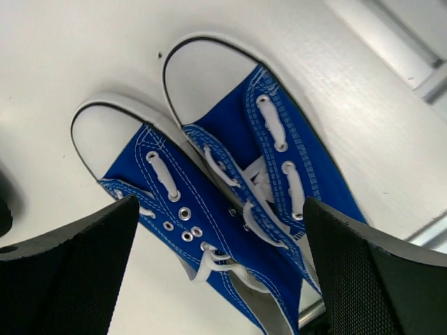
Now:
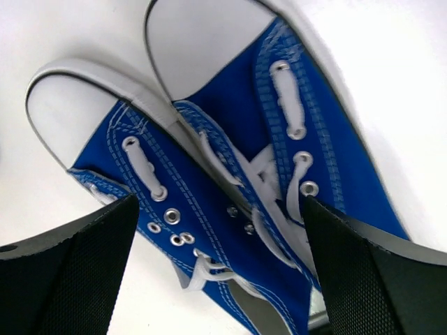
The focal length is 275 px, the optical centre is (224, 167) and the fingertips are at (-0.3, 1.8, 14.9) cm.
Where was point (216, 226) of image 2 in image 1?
[220, 222]
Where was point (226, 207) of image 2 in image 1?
[227, 208]
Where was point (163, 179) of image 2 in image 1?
[177, 184]
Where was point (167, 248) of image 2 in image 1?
[179, 243]
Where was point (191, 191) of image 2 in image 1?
[199, 194]
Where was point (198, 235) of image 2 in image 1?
[206, 229]
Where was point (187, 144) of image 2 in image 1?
[194, 158]
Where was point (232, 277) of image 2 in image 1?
[232, 268]
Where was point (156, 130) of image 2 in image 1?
[171, 147]
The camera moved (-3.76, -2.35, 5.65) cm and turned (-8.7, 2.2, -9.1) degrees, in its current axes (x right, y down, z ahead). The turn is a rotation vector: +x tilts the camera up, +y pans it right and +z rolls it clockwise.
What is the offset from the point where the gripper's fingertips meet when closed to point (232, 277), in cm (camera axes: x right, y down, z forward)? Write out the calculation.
Same point in image 1: (232, 268)
Lens distortion: small
With the camera's turn undone = (232, 268) rotated by (8.7, -2.2, 9.1) degrees = (209, 222)
Parallax in y = 222 - 277 = -55 px
Pixels from centre = 222 - 167 = 55 px
Depth = (focal length * move down - pixels from centre * move ahead) / parallax = (275 * (-2.35) - 55 * 5.65) / (-55) = (-646.25 - 310.75) / (-55) = -957 / (-55) = 17.4 cm
Right of the camera = (x - centre x) * depth / focal length = (232 - 224) * 17.4 / 275 = 0.5 cm
Down from the camera = (y - centre y) * depth / focal length = (277 - 167) * 17.4 / 275 = 7.0 cm
From the fingertips = (right, down, depth) - fingertips = (0.5, 7.0, 17.4) - (-0.3, 1.8, 14.9) = (0.8, 5.2, 2.5) cm
Would the fingertips close on that exact spot? no
